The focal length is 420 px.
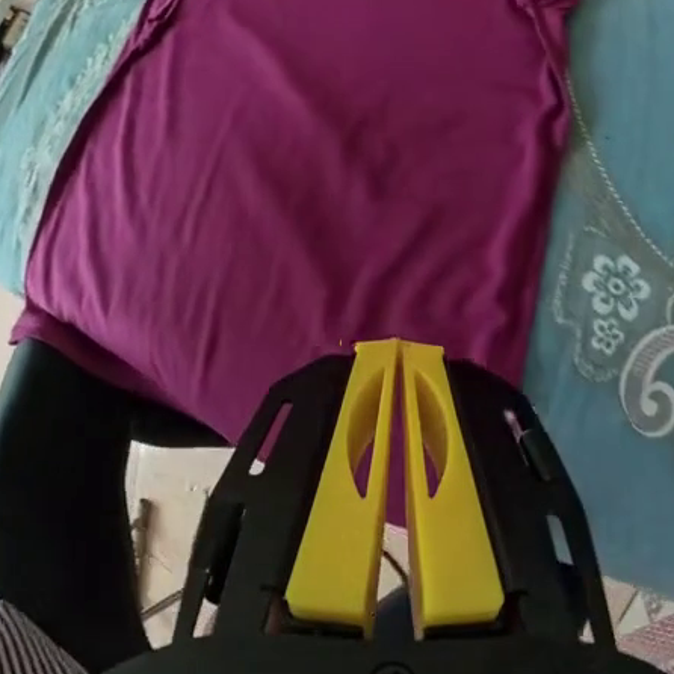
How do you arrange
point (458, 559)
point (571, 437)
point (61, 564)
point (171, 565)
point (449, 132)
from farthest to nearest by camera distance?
point (171, 565) > point (61, 564) > point (449, 132) > point (571, 437) > point (458, 559)

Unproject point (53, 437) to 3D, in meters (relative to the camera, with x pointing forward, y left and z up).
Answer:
(0.408, 0.317, -0.105)

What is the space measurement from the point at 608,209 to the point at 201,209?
326 millimetres

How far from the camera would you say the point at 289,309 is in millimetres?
310

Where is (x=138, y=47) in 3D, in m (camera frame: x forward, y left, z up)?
(0.461, 0.274, 0.380)

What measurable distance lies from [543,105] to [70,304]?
1.638 feet

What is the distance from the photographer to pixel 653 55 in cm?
21.1

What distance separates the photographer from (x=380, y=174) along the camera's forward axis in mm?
292

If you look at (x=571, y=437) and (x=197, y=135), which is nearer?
(x=571, y=437)

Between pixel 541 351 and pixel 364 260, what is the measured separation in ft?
0.434

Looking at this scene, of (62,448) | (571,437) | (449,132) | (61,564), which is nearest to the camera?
(571,437)

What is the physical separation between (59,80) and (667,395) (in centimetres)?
90.5

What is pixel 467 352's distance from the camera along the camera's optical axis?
0.828 ft

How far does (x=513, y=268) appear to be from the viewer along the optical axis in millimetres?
242

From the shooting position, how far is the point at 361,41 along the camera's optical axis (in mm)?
315

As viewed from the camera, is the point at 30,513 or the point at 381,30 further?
the point at 30,513

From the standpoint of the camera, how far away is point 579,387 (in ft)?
0.733

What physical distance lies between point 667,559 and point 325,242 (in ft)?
1.041

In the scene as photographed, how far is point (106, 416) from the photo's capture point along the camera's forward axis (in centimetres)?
45.5

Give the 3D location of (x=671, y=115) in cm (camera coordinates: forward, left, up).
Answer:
(20.6, -22.1, 15.7)

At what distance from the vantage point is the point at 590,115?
0.232m

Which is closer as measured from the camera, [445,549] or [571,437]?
[445,549]

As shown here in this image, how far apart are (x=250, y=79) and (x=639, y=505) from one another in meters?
0.470
